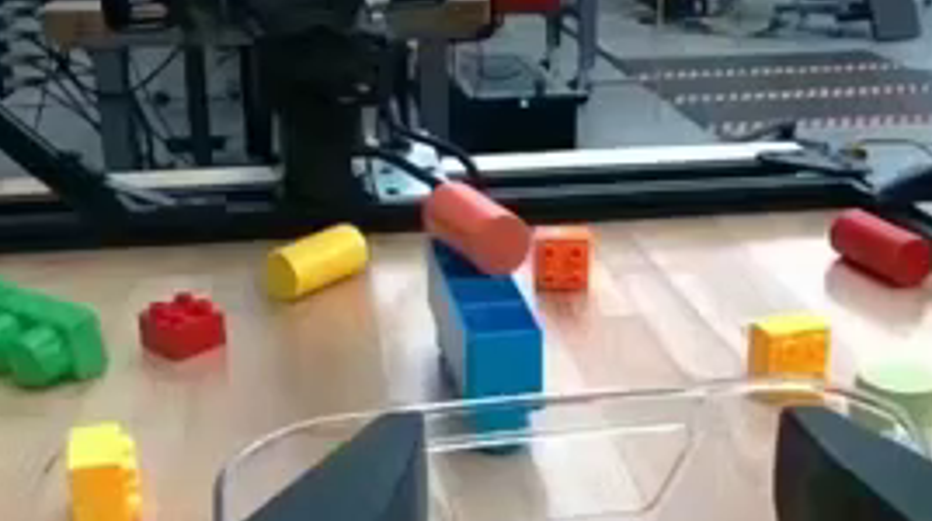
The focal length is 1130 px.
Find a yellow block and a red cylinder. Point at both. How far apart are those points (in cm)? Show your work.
Yellow block: pixel (318, 258), depth: about 67.5 cm
Red cylinder: pixel (881, 248), depth: about 67.3 cm
Difference in the image plane: about 33.7 cm
Depth difference = 67.5 - 67.3 = 0.2 cm
Total distance = sqrt(difference in the image plane^2 + depth difference^2) = sqrt(33.7^2 + 0.2^2) = 33.7 cm
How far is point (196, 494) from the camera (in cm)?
46.3
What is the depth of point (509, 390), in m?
0.486
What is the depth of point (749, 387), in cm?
49.1
